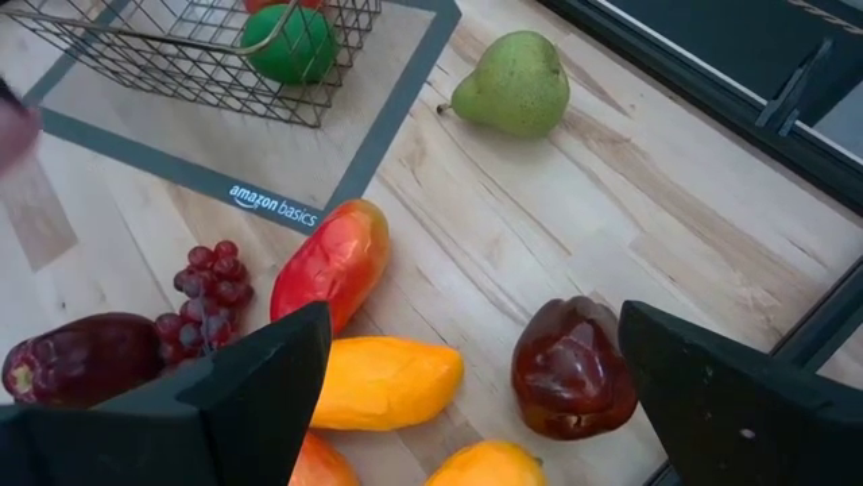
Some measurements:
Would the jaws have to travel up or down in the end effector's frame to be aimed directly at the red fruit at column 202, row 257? Down.
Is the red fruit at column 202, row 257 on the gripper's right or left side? Left.
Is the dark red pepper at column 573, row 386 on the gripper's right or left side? Right.
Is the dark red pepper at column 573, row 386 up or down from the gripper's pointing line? Down.
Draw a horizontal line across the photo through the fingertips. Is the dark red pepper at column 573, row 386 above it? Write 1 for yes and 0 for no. 0.
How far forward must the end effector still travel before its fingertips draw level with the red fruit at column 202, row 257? Around 21.3 cm.
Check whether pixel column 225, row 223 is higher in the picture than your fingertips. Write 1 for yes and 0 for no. 1.
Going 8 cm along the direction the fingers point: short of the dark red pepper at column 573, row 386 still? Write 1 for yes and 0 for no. 1
